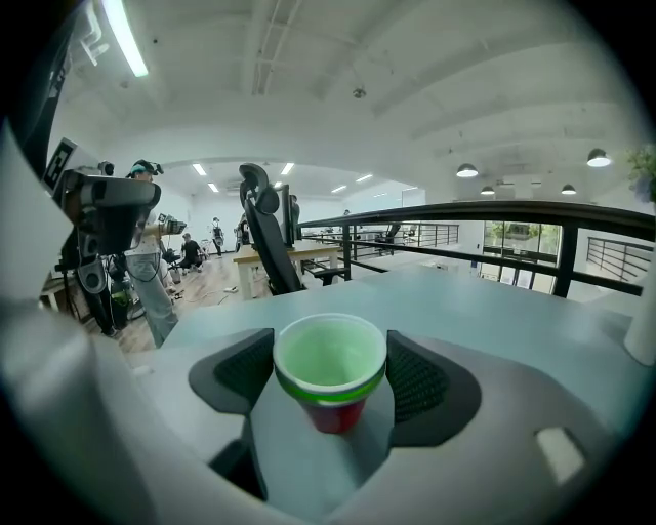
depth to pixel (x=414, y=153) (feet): 11.8
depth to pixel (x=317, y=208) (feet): 18.0
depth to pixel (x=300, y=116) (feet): 7.5
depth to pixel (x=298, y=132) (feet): 7.8
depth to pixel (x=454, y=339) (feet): 0.6
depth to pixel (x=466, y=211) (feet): 1.7
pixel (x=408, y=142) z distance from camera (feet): 11.1
